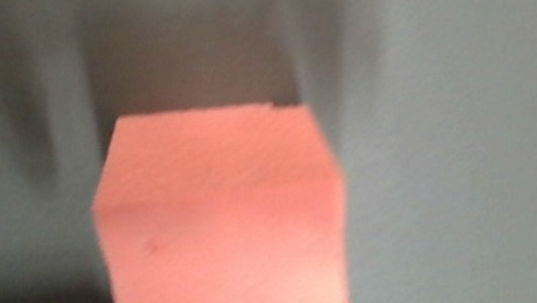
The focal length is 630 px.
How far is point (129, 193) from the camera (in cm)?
14.5
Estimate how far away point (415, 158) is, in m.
0.218
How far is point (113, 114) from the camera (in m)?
0.197
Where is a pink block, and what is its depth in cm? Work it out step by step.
Pixel: (222, 206)
Edges: (110, 269), (343, 234)
Size in pixels = sqrt((343 - 110)**2 + (269 - 234)**2) = 236 px
True size ~ 5.5 cm
Distance = focal length * true size / size in pixels = 630 * 5.5 / 236 = 14.7 cm
